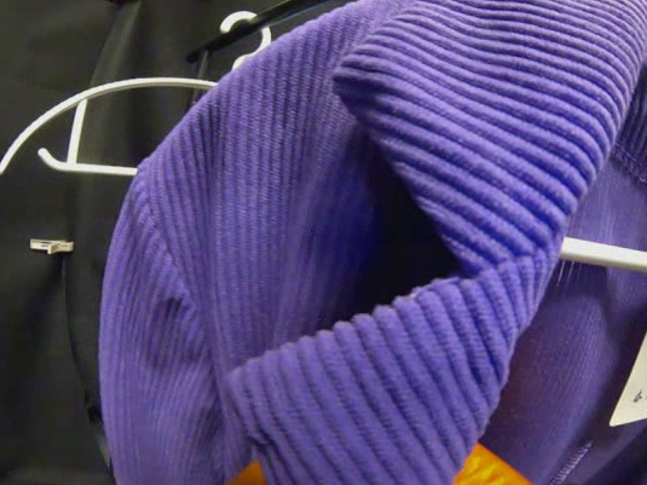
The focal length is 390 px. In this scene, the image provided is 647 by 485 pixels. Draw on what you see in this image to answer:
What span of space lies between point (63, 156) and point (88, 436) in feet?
2.725

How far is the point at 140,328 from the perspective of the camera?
0.101 metres

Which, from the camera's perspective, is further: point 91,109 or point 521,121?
point 91,109

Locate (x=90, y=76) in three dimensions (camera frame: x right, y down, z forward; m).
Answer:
(-0.591, -0.441, 0.742)

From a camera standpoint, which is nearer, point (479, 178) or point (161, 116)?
point (479, 178)

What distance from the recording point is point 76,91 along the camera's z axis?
72.1 centimetres

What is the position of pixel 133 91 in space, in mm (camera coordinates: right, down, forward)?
(-464, -393, 775)

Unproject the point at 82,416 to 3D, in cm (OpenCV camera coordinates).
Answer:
(-67.0, 53.7, 79.9)

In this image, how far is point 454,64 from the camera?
0.057 metres

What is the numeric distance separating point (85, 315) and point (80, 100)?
0.754 meters

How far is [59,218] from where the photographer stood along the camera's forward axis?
0.751 m

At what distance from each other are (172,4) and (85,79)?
296mm

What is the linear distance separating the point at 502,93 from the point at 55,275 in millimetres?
970

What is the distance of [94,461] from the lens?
0.804 meters

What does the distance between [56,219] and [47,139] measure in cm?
20.6

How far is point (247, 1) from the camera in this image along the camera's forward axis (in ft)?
2.188

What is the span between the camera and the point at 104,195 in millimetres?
787

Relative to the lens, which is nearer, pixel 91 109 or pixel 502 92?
pixel 502 92

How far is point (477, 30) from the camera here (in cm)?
5.7

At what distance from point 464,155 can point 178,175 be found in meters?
0.072

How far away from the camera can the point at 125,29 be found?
74.9 centimetres
